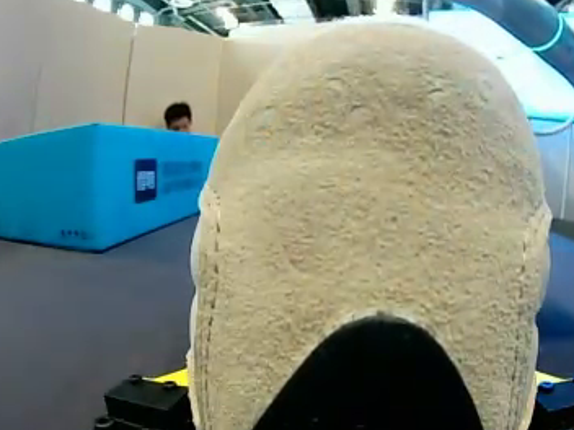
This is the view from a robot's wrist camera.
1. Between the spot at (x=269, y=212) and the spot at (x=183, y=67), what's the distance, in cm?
It's about 277.8 cm.
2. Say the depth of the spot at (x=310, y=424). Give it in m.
Estimated at 0.049 m.
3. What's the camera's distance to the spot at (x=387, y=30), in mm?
The camera is 62 mm from the spot at (x=387, y=30).
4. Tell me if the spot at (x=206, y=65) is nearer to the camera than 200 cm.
No.
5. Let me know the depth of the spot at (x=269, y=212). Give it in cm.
About 6.2 cm.
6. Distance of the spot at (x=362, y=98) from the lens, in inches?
It's 2.4 in away.
